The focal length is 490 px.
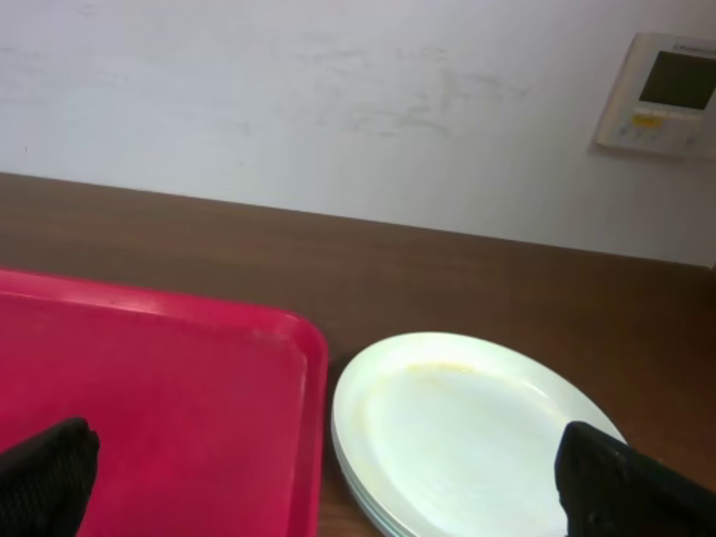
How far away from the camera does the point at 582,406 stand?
357 millimetres

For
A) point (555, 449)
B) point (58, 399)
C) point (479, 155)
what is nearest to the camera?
point (58, 399)

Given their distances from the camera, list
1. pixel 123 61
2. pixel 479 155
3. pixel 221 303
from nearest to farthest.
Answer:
pixel 221 303, pixel 123 61, pixel 479 155

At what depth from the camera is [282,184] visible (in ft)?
2.04

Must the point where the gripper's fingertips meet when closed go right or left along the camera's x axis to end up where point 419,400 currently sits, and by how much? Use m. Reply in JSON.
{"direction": "right", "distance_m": 0.050}

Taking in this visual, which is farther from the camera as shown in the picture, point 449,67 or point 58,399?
point 449,67

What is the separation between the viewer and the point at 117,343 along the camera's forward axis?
1.129 feet

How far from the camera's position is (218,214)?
0.57m

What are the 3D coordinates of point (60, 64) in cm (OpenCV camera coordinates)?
(-34.3, -23.5, 53.0)

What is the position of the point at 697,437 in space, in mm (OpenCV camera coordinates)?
(260, 130, 389)

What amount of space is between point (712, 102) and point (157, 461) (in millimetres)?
699

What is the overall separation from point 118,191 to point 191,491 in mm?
425

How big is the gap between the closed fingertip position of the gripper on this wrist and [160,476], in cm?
21.3

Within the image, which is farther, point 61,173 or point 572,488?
point 61,173

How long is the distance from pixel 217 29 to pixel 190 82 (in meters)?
0.07

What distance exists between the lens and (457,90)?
22.65 inches

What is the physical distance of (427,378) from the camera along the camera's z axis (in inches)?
14.49

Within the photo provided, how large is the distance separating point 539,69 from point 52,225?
1.828ft

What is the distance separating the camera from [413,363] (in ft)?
1.22

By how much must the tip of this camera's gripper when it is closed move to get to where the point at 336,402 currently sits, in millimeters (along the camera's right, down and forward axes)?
(-7, 52, 218)

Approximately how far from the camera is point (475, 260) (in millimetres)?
601

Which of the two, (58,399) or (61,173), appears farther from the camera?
(61,173)

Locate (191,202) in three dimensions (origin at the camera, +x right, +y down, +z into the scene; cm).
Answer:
(-20.6, -8.2, 58.5)

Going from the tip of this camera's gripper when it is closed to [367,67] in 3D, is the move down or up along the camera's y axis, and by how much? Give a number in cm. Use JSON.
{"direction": "up", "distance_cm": 26.5}

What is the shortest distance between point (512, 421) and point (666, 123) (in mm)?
466

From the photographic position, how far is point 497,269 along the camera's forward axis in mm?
592

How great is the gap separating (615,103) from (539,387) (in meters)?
0.40
